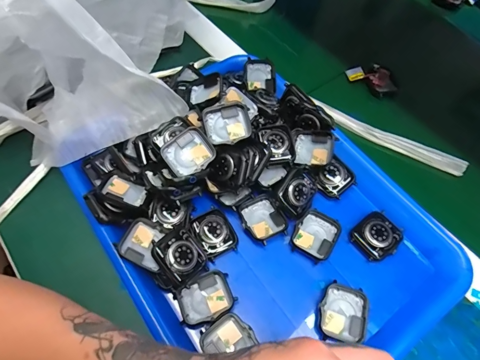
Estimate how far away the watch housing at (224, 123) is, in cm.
31.0
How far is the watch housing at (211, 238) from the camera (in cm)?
30.5
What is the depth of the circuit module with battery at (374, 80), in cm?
41.8
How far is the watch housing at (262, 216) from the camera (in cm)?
31.4
